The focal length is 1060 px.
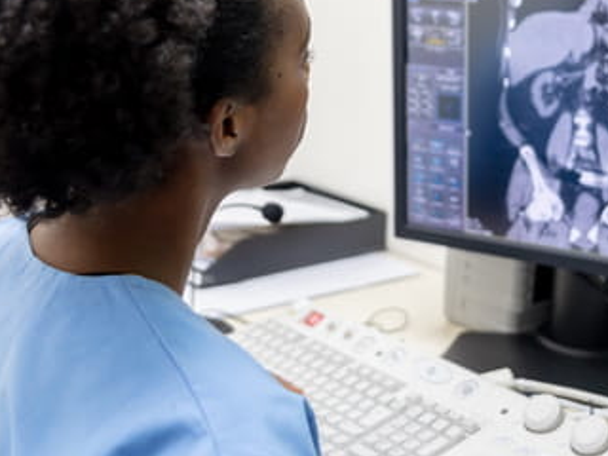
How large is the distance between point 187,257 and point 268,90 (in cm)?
14

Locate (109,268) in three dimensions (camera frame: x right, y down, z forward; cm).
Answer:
(-14, 3, 81)

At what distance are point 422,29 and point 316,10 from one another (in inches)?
24.5

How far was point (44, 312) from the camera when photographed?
2.60 ft

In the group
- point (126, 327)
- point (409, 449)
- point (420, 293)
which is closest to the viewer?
point (126, 327)

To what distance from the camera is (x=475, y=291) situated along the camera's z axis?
1.60 m

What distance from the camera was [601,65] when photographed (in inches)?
52.2

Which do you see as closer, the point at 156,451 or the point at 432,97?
the point at 156,451

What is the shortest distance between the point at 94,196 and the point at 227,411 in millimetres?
168

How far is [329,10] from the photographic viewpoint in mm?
2021

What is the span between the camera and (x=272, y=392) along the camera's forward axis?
0.74 metres

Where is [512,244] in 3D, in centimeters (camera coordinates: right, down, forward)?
(29, 2, 148)

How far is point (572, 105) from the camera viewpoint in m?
1.37

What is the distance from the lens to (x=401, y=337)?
161cm

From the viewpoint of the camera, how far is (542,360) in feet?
4.90

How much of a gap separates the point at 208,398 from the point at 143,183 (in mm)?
150

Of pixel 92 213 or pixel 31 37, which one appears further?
pixel 92 213

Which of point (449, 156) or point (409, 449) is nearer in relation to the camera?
point (409, 449)

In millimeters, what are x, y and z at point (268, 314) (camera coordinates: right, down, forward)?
(-51, 131, 1659)

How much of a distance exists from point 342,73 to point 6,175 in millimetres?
1370

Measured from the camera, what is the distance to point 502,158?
4.76 ft

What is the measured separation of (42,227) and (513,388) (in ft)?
2.50

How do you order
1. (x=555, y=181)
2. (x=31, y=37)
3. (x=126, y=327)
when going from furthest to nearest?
(x=555, y=181) > (x=126, y=327) > (x=31, y=37)
